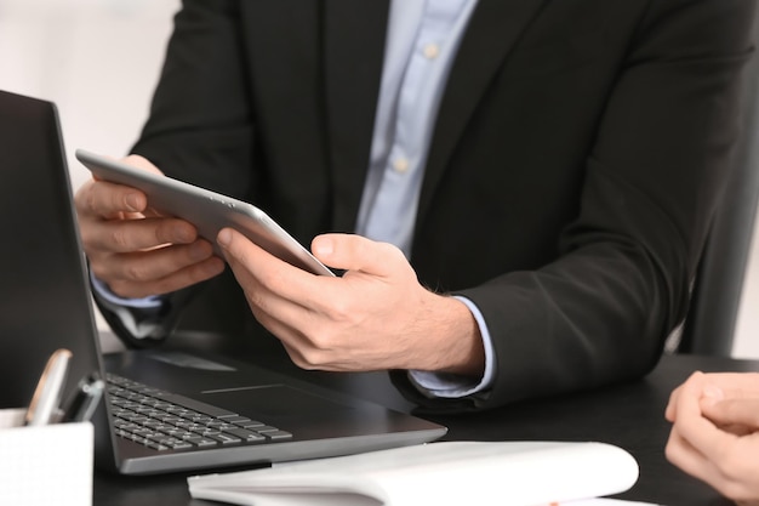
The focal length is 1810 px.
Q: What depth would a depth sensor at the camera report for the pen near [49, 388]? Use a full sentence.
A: The camera sees the pen near [49, 388] at a depth of 0.9 m.
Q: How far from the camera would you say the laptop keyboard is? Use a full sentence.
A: The distance from the camera to the laptop keyboard is 1.1 m.
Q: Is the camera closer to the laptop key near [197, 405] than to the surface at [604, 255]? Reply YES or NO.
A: YES.
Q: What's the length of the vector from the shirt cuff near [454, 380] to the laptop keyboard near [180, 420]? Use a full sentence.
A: The laptop keyboard near [180, 420] lies at a distance from the shirt cuff near [454, 380] of about 0.3 m.
